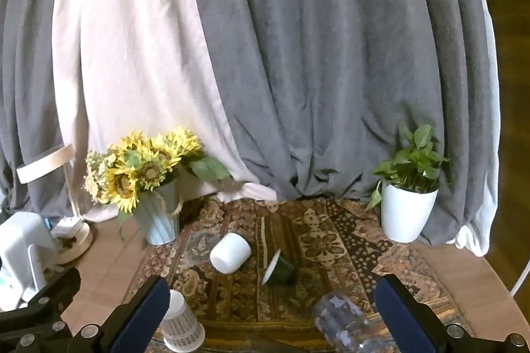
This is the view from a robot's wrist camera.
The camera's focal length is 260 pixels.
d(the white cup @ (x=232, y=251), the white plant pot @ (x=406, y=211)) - 384 mm.
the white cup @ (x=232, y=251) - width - 83 mm.
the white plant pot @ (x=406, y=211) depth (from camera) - 516 mm.
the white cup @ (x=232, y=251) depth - 496 mm.
